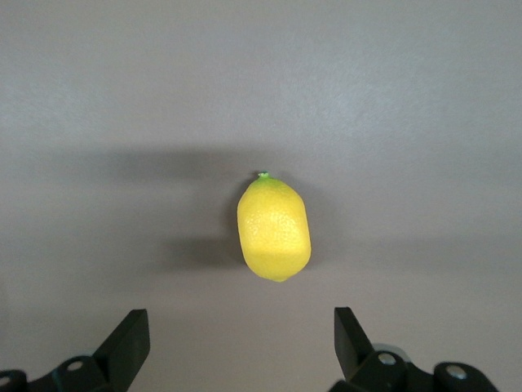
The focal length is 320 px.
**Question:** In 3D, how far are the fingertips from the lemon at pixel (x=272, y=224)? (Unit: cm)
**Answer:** 8.5 cm

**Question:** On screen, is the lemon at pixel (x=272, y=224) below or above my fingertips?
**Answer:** above

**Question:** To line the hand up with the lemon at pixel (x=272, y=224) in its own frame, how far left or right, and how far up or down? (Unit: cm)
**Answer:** right 1.9 cm, up 3.1 cm

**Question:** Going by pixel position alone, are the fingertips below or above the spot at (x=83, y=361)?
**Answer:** above

